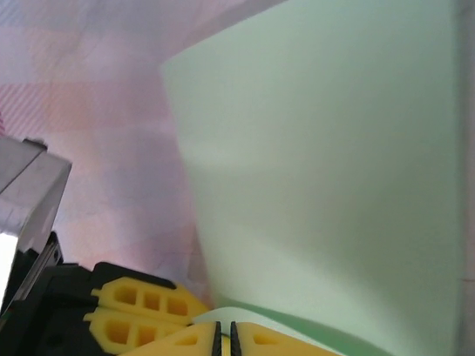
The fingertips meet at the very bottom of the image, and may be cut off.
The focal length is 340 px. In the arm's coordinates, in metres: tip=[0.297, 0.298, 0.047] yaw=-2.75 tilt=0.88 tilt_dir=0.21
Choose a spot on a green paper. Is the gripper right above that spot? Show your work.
Green paper: pixel (315, 109)
Spot straight below the gripper: (309, 291)
Error right in the picture ≈ -0.001 m
Error up in the picture ≈ 0.059 m
Picture right, in the arm's axes = (cos(yaw), sin(yaw)) = (cos(-2.75), sin(-2.75)) = (-0.924, -0.382)
Picture up, in the arm's axes = (-sin(yaw), cos(yaw)) = (0.382, -0.924)
Move = error right × picture right + error up × picture up = -0.001 × (-0.924, -0.382) + 0.059 × (0.382, -0.924) = (0.023, -0.054) m
Goal = tip + move = (0.297, 0.298) + (0.023, -0.054) = (0.320, 0.244) m
Distance to move = √(0.023² + (-0.054)²) = 0.059 m
Lined up (within 0.02 m)? 0.059 ≥ 0.02, so no
